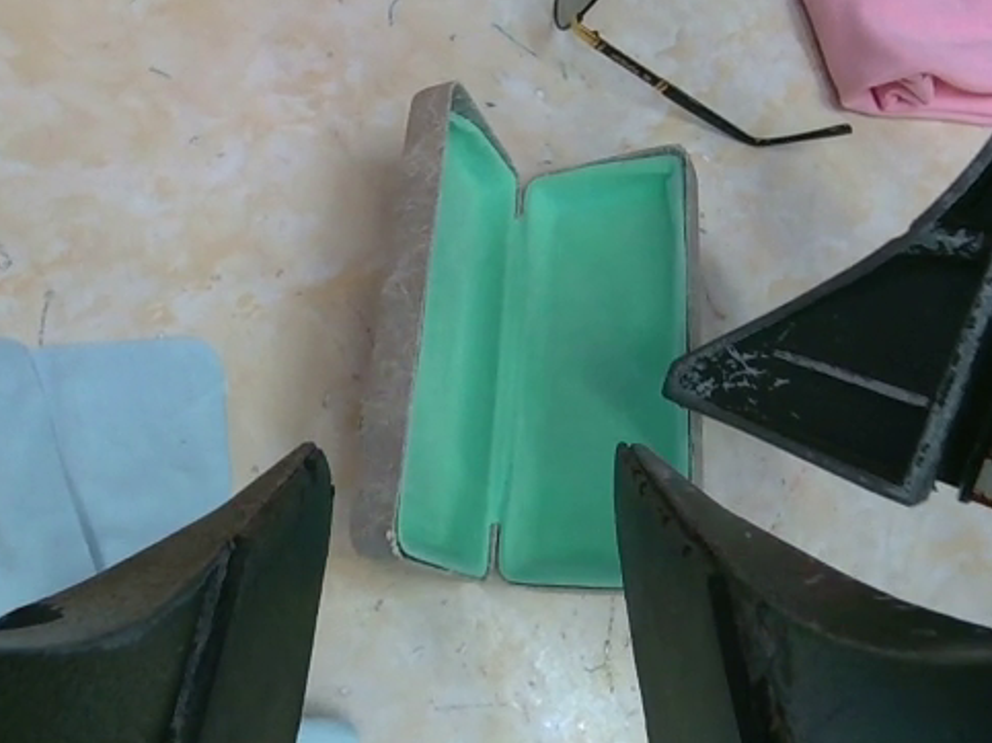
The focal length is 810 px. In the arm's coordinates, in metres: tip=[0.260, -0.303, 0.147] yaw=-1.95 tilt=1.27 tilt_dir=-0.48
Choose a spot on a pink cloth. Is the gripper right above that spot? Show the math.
Pink cloth: pixel (943, 37)
Where the gripper would land: (391, 535)
Error right in the image: about 0.292 m
Error up in the image: about 0.281 m
Image right, in the arm's axes = (cos(yaw), sin(yaw)) = (cos(-1.95), sin(-1.95)) = (-0.370, -0.929)
Image up, in the arm's axes = (-sin(yaw), cos(yaw)) = (0.929, -0.370)
Move = error right * image right + error up * image up = 0.292 * (-0.370, -0.929) + 0.281 * (0.929, -0.370) = (0.153, -0.375) m
New position = tip + move = (0.260, -0.303) + (0.153, -0.375) = (0.413, -0.678) m
Distance to move = sqrt(0.153^2 + (-0.375)^2) = 0.405 m
Lined up (within 0.02 m)? 0.405 >= 0.02, so no
